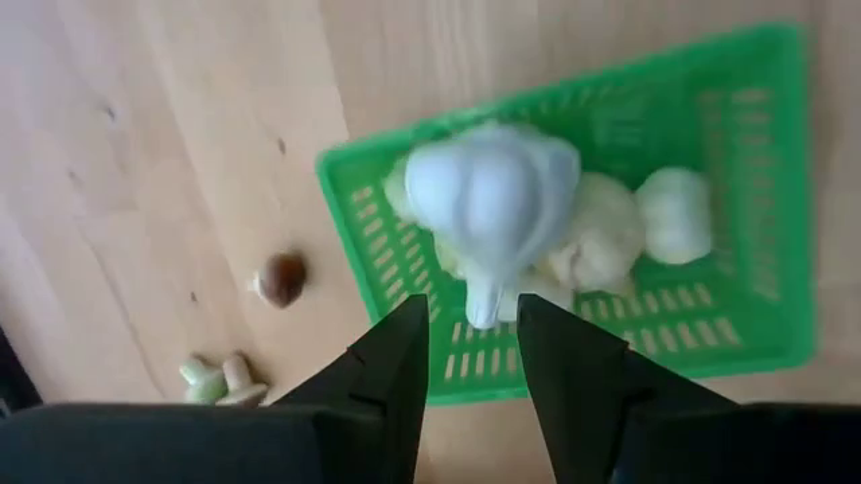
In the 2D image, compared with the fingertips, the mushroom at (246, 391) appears lower.
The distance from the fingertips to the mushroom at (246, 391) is 0.212 m.
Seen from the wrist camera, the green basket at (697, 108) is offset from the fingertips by 0.094 m to the right.
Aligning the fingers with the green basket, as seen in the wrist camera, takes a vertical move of 0.048 m up.
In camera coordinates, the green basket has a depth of 0.170 m.
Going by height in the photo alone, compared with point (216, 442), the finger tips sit higher.
